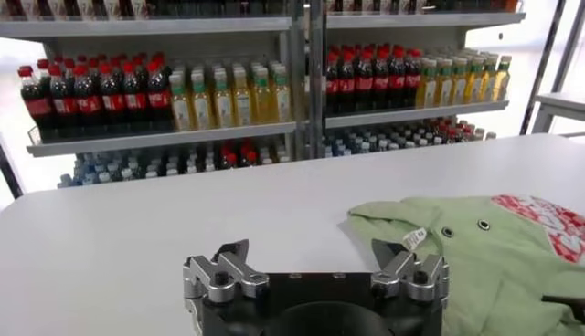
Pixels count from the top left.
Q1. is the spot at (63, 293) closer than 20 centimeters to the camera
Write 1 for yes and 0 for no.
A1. 0

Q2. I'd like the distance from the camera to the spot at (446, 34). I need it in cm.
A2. 151.4 centimeters

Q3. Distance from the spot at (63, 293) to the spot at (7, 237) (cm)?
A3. 17.4 centimeters

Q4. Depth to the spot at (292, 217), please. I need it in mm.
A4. 447 millimeters

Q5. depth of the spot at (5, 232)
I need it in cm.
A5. 42.8 centimeters

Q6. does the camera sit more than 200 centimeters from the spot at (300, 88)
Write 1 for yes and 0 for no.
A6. 0

